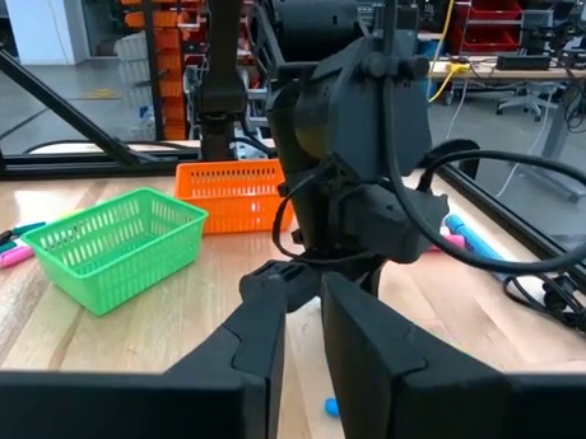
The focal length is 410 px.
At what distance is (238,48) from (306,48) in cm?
31.8

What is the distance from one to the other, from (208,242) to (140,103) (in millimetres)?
2320

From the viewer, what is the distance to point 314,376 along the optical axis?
32.5 centimetres

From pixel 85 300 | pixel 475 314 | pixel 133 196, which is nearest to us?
pixel 85 300

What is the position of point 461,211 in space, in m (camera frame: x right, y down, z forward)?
(0.227, -0.010, 0.580)

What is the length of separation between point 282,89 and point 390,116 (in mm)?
82

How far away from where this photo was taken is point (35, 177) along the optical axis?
61.8cm

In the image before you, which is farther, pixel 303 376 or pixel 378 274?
pixel 378 274

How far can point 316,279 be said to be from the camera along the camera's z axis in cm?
29.6

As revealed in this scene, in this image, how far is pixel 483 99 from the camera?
14.028 feet

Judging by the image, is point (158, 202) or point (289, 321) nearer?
point (289, 321)

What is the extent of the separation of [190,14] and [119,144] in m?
1.778

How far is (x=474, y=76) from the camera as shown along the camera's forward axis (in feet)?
7.314

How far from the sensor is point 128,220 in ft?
1.522

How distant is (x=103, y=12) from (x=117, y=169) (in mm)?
4871

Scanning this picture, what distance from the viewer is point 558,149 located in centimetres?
272.6

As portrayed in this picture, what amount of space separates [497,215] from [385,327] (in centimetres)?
54.2

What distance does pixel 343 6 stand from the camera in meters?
0.287

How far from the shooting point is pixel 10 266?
0.424 meters

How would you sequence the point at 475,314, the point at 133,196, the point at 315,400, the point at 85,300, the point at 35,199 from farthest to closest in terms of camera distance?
the point at 35,199, the point at 133,196, the point at 475,314, the point at 85,300, the point at 315,400

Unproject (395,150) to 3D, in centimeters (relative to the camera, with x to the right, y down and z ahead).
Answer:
(5.5, -3.8, 23.1)

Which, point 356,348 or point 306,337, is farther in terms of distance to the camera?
point 306,337

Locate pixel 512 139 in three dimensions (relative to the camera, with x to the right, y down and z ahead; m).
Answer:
(1.683, -0.619, 3.314)
